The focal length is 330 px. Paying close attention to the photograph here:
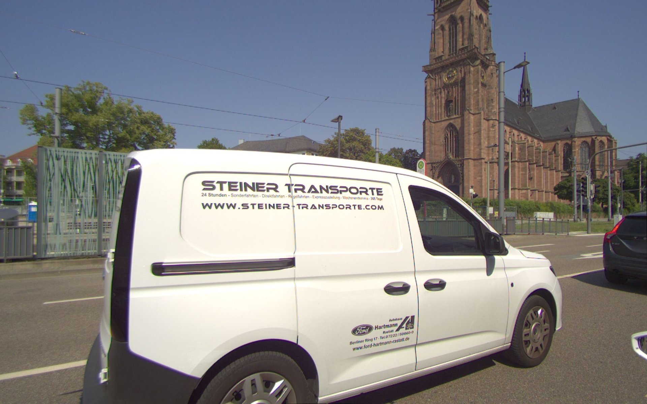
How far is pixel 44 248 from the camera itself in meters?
7.99

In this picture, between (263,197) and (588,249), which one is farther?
(588,249)

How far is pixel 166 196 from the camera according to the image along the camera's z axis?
5.59 ft

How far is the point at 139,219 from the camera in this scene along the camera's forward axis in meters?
1.58

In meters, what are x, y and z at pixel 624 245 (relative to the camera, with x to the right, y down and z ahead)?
(5.54, 0.73, 6.15)

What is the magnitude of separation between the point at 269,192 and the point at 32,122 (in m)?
63.1

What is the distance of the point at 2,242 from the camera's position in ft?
25.2

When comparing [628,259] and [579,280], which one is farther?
[579,280]

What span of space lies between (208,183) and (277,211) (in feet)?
1.39

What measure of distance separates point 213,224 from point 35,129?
6683 cm

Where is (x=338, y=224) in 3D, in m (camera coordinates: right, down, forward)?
(0.08, 0.12, 2.17)

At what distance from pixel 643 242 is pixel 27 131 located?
68.6 m

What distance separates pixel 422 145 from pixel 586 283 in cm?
7348

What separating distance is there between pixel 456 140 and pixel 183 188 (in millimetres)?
75681

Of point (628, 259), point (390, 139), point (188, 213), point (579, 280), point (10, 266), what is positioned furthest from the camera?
point (10, 266)

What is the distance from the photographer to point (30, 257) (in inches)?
318

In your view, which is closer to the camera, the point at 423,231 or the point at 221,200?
the point at 221,200

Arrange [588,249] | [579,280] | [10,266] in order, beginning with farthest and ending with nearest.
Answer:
[588,249] → [10,266] → [579,280]

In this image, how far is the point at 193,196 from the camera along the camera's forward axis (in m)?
1.75

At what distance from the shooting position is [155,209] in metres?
1.65

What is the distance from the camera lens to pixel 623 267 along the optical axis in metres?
6.18

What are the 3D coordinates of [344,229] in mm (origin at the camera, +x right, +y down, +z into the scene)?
(123, 157, 2167)

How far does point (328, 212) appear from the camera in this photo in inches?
84.9
